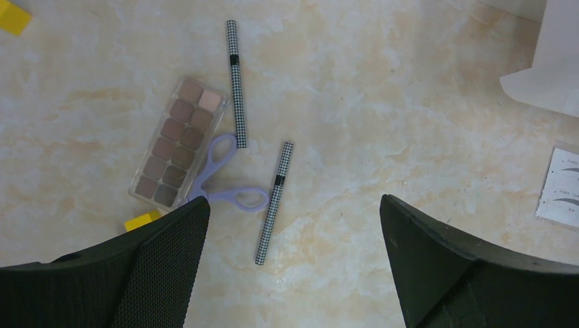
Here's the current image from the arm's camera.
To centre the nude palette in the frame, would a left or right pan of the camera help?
left
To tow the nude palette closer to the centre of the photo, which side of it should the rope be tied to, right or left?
right
